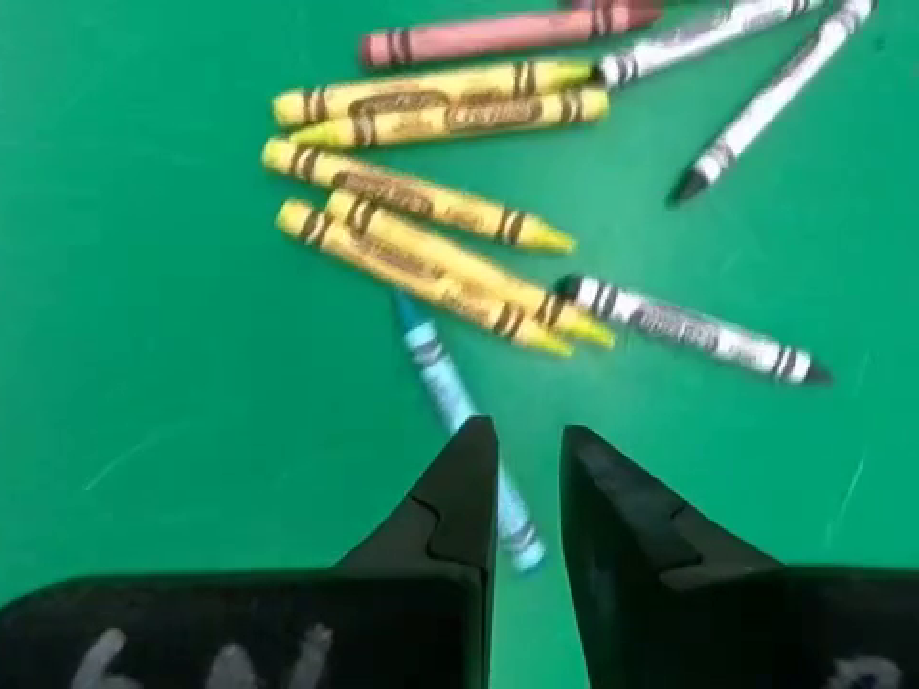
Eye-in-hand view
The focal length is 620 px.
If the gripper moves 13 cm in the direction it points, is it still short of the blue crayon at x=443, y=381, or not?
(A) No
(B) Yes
A
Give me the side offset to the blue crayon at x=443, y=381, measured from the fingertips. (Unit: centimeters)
Left by 1.8 cm
